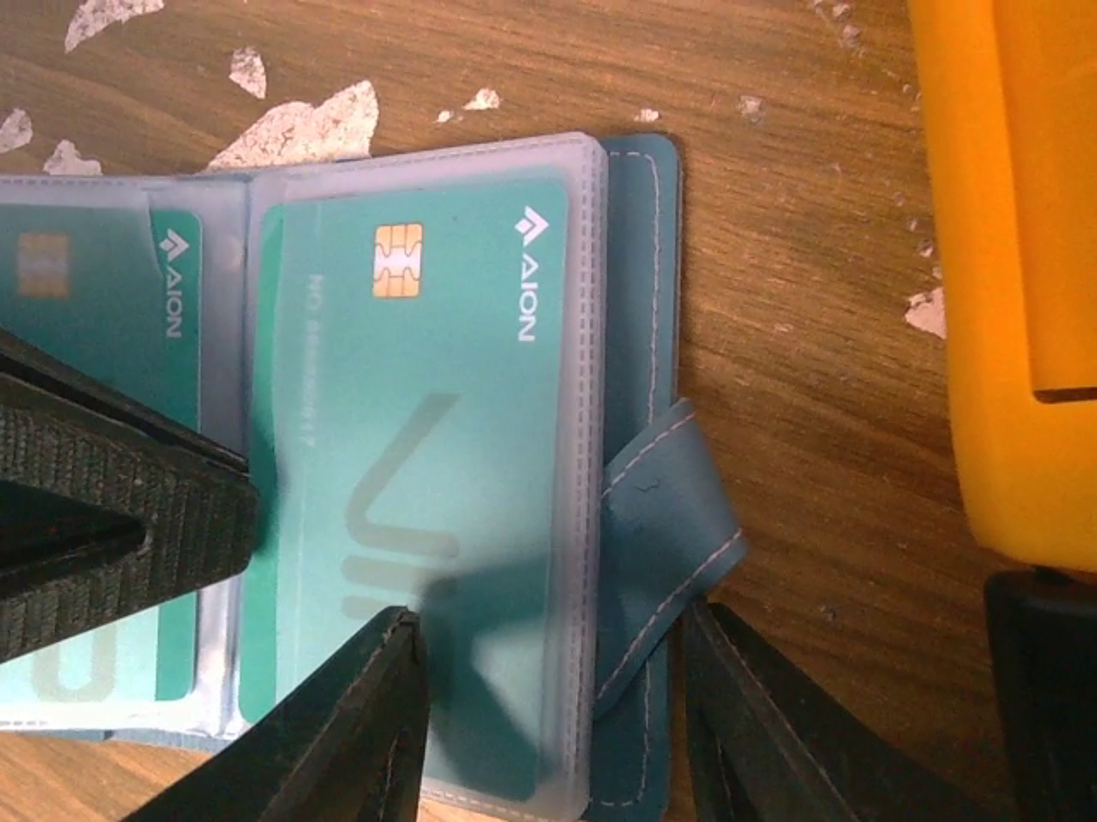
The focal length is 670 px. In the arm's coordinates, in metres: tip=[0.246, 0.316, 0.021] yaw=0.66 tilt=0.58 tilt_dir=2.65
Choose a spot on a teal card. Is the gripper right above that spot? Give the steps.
Teal card: at (408, 334)
Spot straight below the gripper: (554, 644)
Gap right in the picture ≈ -0.021 m
Gap up in the picture ≈ 0.045 m
Picture right, in the arm's axes = (cos(yaw), sin(yaw)) = (cos(0.66), sin(0.66)) = (0.790, 0.613)
Picture up, in the arm's axes = (-sin(yaw), cos(yaw)) = (-0.613, 0.790)
Move = gap right * picture right + gap up * picture up = -0.021 * (0.790, 0.613) + 0.045 * (-0.613, 0.790) = (-0.044, 0.023) m
New position = tip + move = (0.246, 0.316) + (-0.044, 0.023) = (0.202, 0.339) m
Length of the move = sqrt((-0.044)^2 + 0.023^2) = 0.050 m
Lined up (within 0.02 m)? 0.050 >= 0.02, so no
